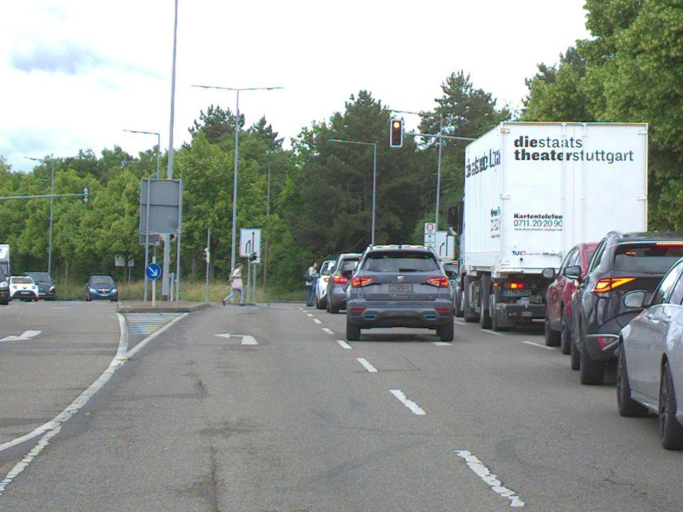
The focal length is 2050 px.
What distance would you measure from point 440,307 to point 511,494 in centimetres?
1942

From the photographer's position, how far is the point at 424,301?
3145cm

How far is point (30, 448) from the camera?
14.4 meters

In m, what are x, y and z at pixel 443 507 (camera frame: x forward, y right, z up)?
(11.51, 0.57, -1.41)

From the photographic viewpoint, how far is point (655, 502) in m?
11.8

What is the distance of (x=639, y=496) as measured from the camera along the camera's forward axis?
479 inches

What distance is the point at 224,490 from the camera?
39.9ft

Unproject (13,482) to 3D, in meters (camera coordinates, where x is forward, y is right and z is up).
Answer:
(12.45, -2.00, -1.37)

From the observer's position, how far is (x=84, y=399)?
1848 centimetres

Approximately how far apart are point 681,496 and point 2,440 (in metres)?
5.25

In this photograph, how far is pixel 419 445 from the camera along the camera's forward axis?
14874mm

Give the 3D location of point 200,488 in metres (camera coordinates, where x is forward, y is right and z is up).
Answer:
(12.20, -0.84, -1.38)

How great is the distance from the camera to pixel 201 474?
12954mm

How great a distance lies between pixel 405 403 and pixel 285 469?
222 inches

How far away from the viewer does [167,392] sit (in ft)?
63.8

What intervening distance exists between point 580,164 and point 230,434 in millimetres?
20809

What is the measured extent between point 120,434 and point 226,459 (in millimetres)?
1817
